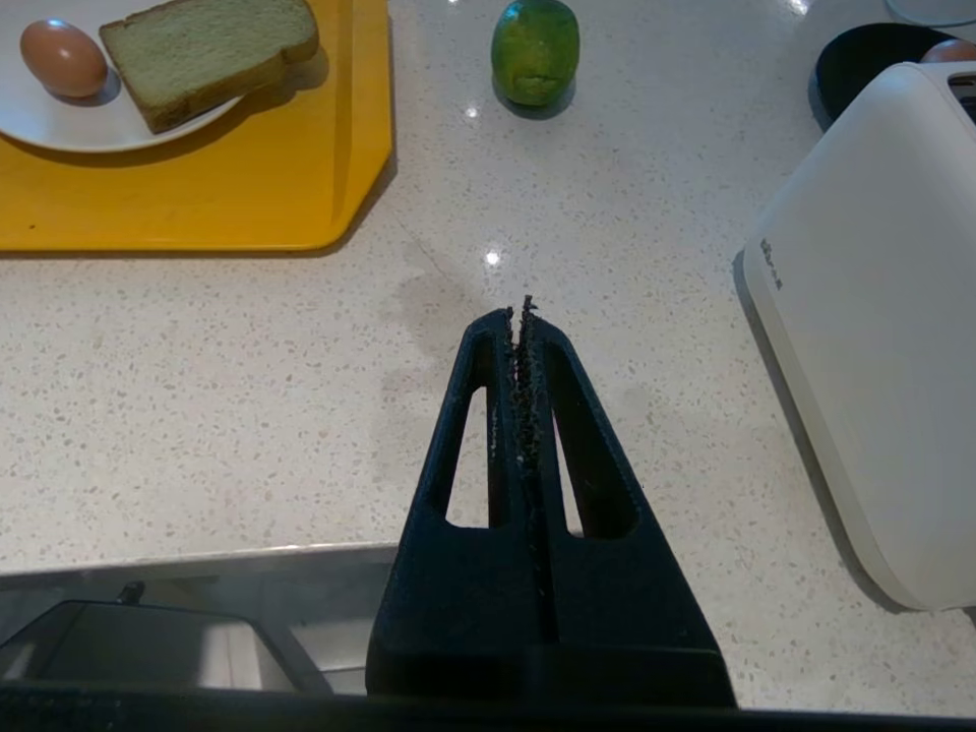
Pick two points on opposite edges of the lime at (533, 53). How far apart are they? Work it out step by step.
Physical span: about 5.9 cm
Endpoints: (491, 53), (578, 53)
Span in the image = 578 - 491 = 87 px
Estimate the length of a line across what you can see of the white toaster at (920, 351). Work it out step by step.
Physical span: about 24.2 cm
Endpoints: (920, 65), (920, 608)
Span in the image = 608 - 65 = 543 px
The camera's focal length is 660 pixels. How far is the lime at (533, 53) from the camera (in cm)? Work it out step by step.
Distance = focal length * physical span / span in the image = 660 * 5.9 / 87 = 44.8 cm
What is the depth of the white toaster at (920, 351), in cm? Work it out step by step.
Distance = focal length * physical span / span in the image = 660 * 24.2 / 543 = 29.4 cm
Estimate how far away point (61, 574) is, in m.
0.303
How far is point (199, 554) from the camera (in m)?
0.310
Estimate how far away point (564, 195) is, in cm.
44.3
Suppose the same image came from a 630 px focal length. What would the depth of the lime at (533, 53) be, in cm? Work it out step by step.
Distance = focal length * physical span / span in the image = 630 * 5.9 / 87 = 42.7 cm
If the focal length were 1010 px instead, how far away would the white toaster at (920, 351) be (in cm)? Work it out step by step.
Distance = focal length * physical span / span in the image = 1010 * 24.2 / 543 = 45.0 cm
